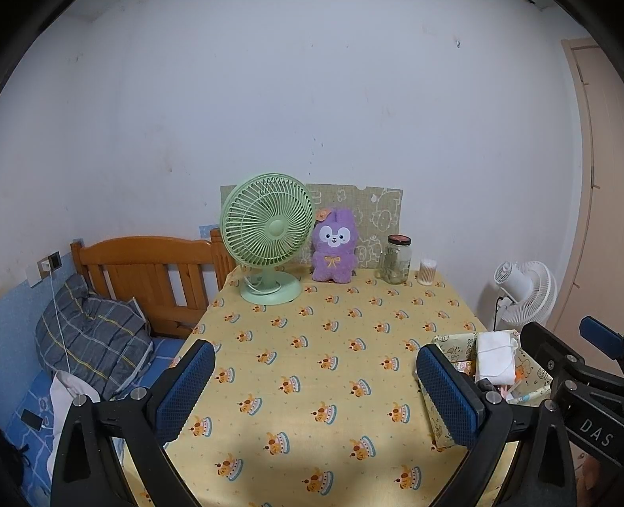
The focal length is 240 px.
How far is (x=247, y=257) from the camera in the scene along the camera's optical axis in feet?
1.704

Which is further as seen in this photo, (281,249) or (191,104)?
(191,104)

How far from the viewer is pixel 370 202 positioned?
2.482 feet

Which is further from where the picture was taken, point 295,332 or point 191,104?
point 191,104

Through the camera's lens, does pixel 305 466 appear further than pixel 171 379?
Yes

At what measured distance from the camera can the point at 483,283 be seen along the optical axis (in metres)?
0.834

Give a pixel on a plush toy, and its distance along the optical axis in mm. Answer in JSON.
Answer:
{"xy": [335, 249], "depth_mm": 703}

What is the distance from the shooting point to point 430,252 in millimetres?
801

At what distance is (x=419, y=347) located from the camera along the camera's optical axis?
442mm

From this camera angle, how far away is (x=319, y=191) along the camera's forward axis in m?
0.750

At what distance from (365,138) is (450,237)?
0.455 meters

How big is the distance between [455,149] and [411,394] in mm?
757

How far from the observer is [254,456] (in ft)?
0.759

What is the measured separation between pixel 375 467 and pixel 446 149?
86.4cm

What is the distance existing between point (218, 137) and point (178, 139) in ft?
0.511

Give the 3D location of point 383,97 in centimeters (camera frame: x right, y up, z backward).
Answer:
(22.3, 49.7, -63.4)

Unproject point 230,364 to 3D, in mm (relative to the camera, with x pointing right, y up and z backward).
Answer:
(-153, -202, -400)

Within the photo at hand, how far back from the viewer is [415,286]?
2.312 feet

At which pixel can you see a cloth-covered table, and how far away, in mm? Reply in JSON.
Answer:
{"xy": [331, 352], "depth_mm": 442}
